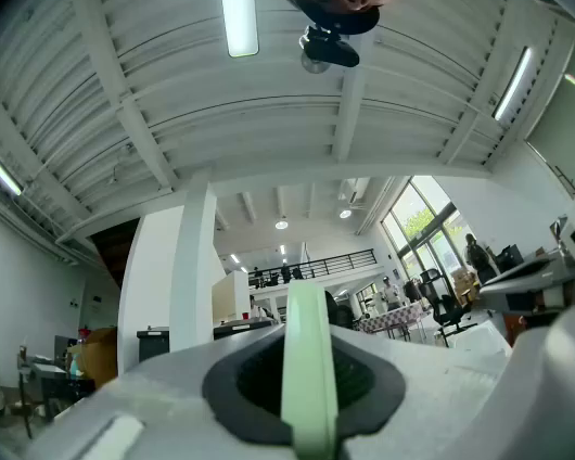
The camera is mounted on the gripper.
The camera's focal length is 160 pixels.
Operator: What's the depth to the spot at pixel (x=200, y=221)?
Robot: 125.7 cm
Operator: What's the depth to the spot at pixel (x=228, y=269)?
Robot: 638.1 cm
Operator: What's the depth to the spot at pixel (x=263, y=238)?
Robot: 666.3 cm
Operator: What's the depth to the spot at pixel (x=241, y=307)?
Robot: 214.4 cm
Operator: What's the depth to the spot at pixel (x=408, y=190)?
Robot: 471.4 cm
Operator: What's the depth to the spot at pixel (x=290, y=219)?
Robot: 676.3 cm
